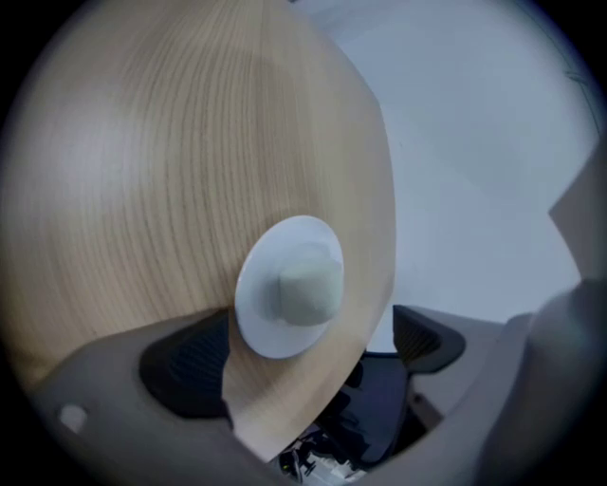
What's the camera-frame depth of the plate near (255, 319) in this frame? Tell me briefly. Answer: Depth: 9.9 cm.
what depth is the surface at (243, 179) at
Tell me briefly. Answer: 9.4 cm, roughly.
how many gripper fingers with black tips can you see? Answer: Two gripper fingers
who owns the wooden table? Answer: I can't tell who owns the table from a photo.
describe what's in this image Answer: A fisheye view from a gripper with black-tipped fingers, looking down at a light wood-grain table with a pale, blocky object on a round white plate.
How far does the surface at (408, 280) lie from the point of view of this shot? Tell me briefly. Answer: About 54.4 cm from the camera.
